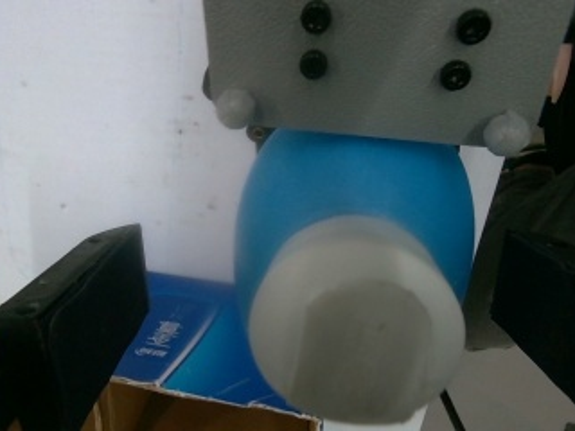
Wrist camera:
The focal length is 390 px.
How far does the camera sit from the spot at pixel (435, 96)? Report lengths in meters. 0.084 m
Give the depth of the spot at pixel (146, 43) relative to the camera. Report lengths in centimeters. 34.5 cm
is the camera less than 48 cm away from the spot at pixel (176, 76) yes
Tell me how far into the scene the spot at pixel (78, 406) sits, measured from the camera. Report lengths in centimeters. 6.9 cm
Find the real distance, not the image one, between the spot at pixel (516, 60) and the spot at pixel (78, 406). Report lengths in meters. 0.107 m
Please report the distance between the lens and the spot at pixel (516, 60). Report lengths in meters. 0.079 m
